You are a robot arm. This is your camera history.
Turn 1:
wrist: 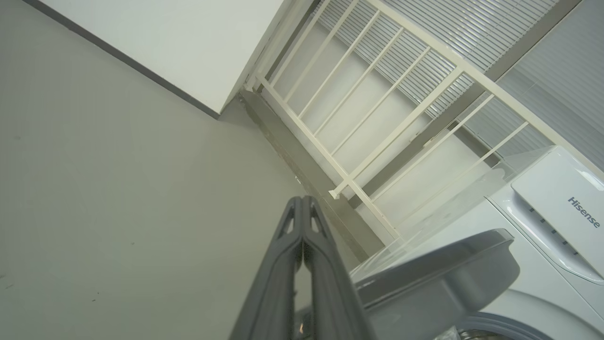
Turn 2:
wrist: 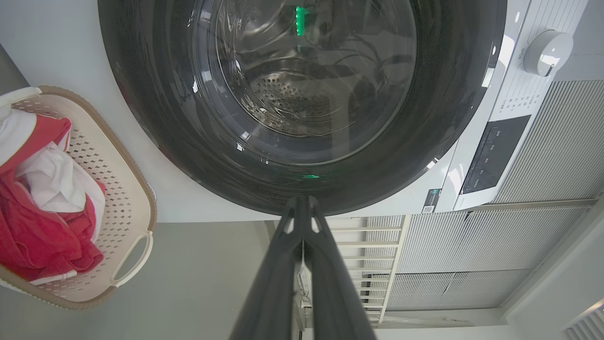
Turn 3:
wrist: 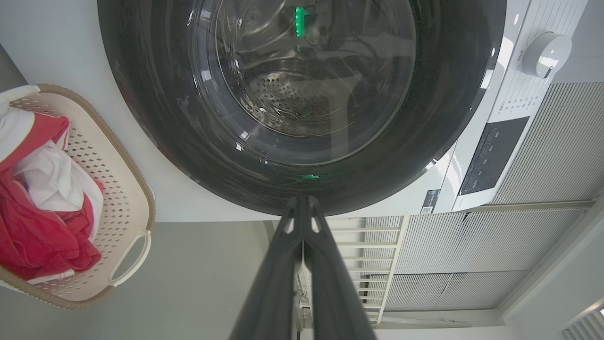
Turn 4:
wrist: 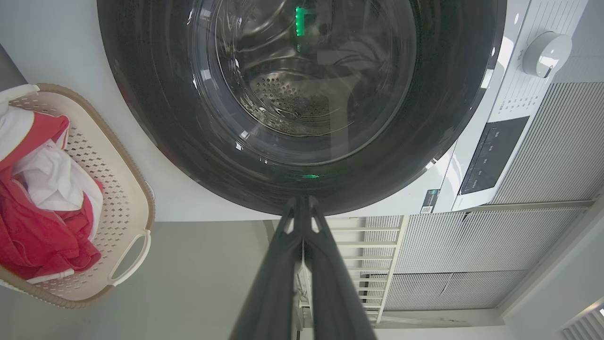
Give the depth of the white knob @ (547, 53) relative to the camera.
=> 31.3 centimetres.
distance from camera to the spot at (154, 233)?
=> Estimated at 65.7 centimetres.
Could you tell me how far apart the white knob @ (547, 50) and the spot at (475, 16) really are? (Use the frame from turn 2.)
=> approx 15.8 centimetres
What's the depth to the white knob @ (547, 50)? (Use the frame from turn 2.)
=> Close to 31.1 centimetres.
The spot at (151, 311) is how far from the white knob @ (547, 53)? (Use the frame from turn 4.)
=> Somewhere around 101.1 centimetres.
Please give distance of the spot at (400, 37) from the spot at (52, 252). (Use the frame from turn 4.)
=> 61.2 centimetres or so.
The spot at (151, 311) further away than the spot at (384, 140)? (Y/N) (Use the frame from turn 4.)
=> Y
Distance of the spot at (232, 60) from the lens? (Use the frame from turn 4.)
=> The depth is 37.1 centimetres.
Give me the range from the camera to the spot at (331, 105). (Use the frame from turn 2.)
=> It's 40.2 centimetres away.
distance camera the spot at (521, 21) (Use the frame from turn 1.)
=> I'd say 100.4 centimetres.
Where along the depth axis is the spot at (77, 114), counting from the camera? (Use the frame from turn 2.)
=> Roughly 34.8 centimetres.
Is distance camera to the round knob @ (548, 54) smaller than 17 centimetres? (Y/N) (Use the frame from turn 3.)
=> N
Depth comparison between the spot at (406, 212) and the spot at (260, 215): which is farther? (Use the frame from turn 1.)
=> the spot at (406, 212)
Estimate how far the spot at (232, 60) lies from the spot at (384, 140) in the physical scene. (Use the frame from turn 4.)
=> I get 28.5 centimetres.
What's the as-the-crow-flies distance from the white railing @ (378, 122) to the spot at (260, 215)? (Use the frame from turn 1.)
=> Roughly 85.6 centimetres in a straight line.
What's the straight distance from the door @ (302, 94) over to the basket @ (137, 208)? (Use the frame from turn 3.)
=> Approximately 38.5 centimetres.
